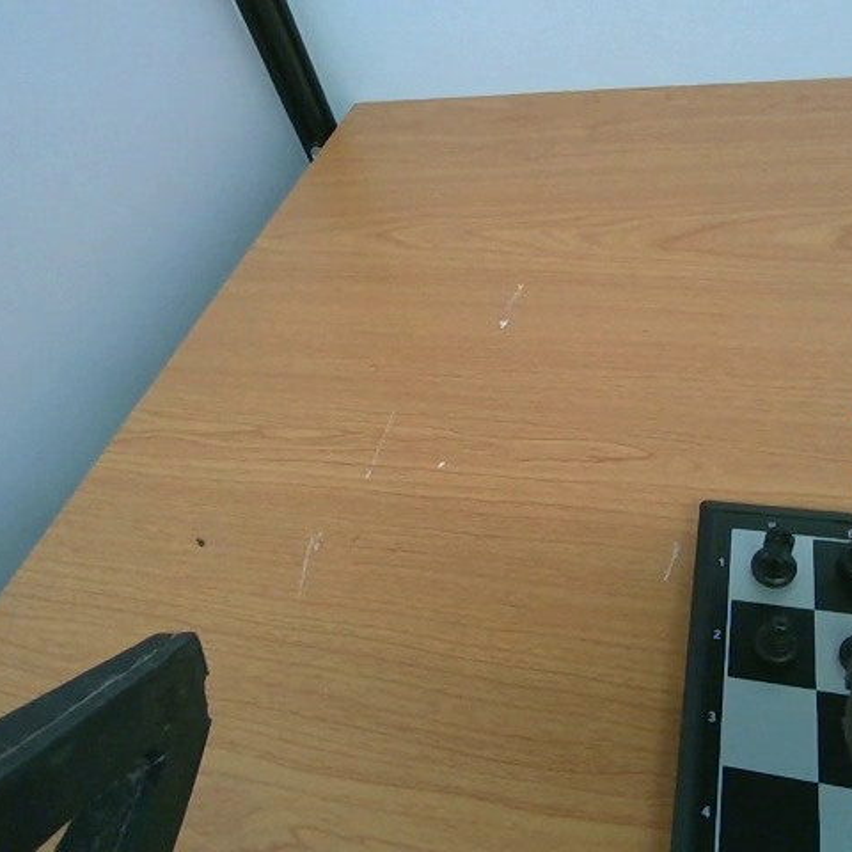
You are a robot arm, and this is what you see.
by how far is the board seen at (767, 776) above or below the gripper axis in the wrist cam image
13.7 centimeters down
How much lateral travel brings the tool tip in line with the board seen at (767, 776)?
8.3 centimeters right
Checking: how far is the board seen at (767, 776) from my camera right now?
23.7 centimeters
